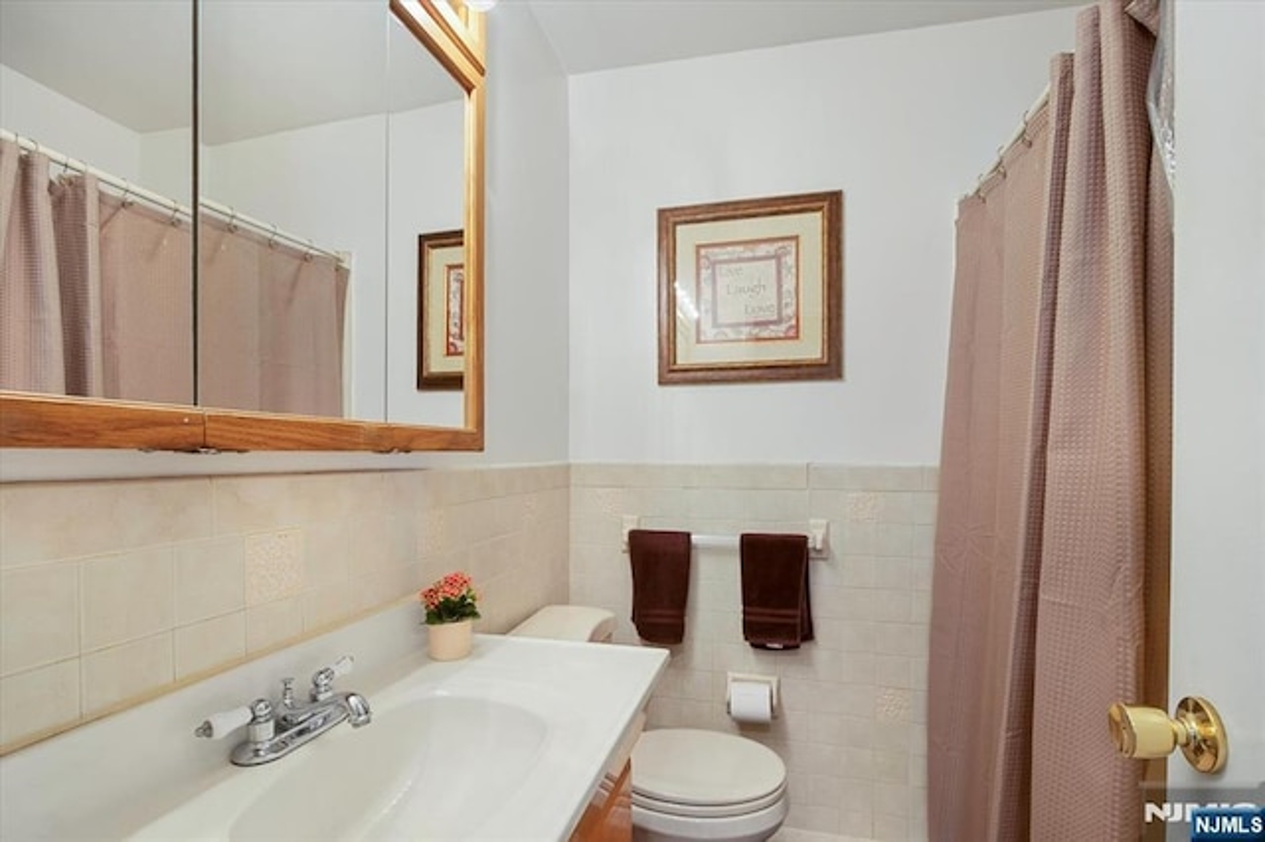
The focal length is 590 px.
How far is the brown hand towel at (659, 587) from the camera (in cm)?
186.5
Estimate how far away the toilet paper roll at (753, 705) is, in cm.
175.6
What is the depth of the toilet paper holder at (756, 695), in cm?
182.3
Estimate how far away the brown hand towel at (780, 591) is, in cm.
178.2
